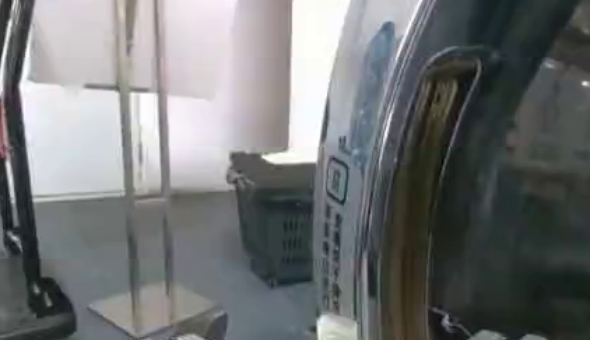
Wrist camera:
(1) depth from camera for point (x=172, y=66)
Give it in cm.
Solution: approximately 141.3 centimetres
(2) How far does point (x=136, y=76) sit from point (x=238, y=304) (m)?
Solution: approximately 0.763 metres
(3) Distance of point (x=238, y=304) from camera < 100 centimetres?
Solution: no
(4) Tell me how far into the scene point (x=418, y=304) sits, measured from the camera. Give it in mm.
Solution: approximately 221 millimetres
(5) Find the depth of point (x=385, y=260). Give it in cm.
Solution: approximately 20.8 centimetres
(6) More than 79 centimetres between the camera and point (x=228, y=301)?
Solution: yes
